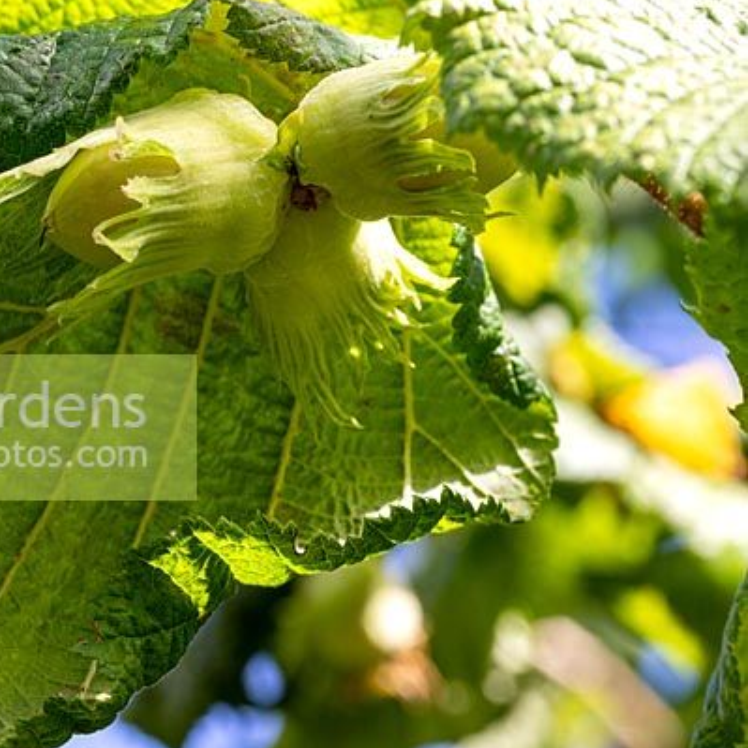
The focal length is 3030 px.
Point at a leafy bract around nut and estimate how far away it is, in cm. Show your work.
Pixel: (173, 192)
Endpoints: (49, 235), (278, 156)
Size in pixels = √((278 − 49)² + (235 − 156)²) = 242 px
Actual size ≈ 2.8 cm
Depth = focal length × actual size ÷ size in pixels = 3030 × 2.8 ÷ 242 = 35.1 cm
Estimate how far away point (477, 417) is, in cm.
39.9
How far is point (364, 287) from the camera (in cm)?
36.2
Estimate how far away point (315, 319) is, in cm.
36.4
